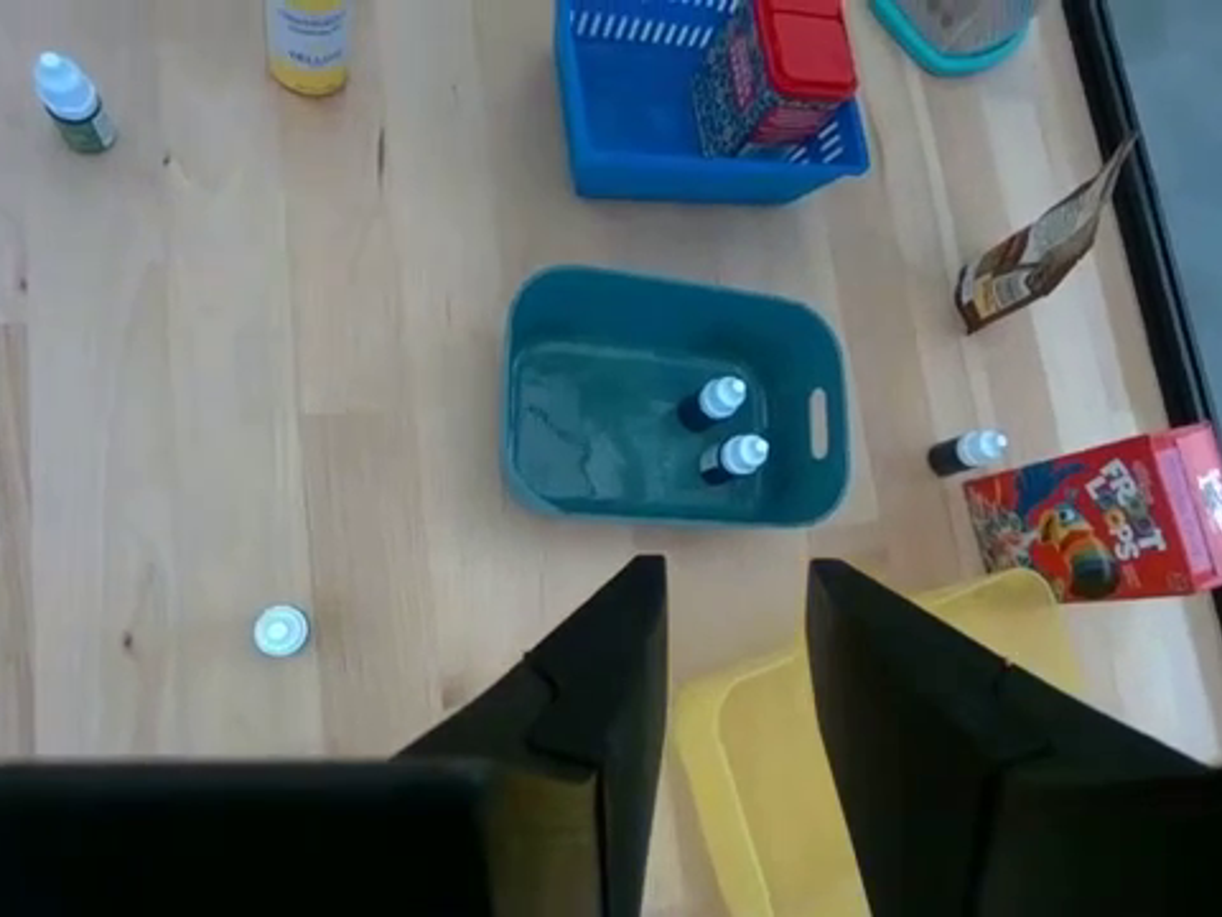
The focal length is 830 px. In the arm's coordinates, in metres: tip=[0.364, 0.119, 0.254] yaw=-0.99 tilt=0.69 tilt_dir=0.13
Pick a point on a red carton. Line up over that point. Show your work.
Red carton: pixel (1111, 518)
Going straight down, the gripper lands at: (483, 642)
Gap right in the image: about 0.273 m
Gap up in the image: about 0.057 m
Image right, in the arm's axes = (cos(yaw), sin(yaw)) = (cos(-0.99), sin(-0.99)) = (0.549, -0.836)
Image up, in the arm's axes = (-sin(yaw), cos(yaw)) = (0.836, 0.549)
Move = gap right * image right + gap up * image up = 0.273 * (0.549, -0.836) + 0.057 * (0.836, 0.549) = (0.198, -0.197) m
Goal = tip + move = (0.364, 0.119) + (0.198, -0.197) = (0.562, -0.078) m
Length of the move = sqrt(0.198^2 + (-0.197)^2) = 0.279 m
Lined up before moving (within 0.02 m)? 0.279 >= 0.02, so no
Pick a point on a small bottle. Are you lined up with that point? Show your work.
Small bottle: pixel (70, 98)
Going straight down, the gripper lands at: (483, 642)
Gap right in the image: about -0.171 m
Gap up in the image: about 0.197 m
Image right, in the arm's axes = (cos(yaw), sin(yaw)) = (cos(-0.99), sin(-0.99)) = (0.549, -0.836)
Image up, in the arm's axes = (-sin(yaw), cos(yaw)) = (0.836, 0.549)
Move = gap right * image right + gap up * image up = -0.171 * (0.549, -0.836) + 0.197 * (0.836, 0.549) = (0.071, 0.251) m
Goal = tip + move = (0.364, 0.119) + (0.071, 0.251) = (0.435, 0.370) m
Length of the move = sqrt(0.071^2 + 0.251^2) = 0.261 m
Lined up (within 0.02 m)? 0.261 >= 0.02, so no
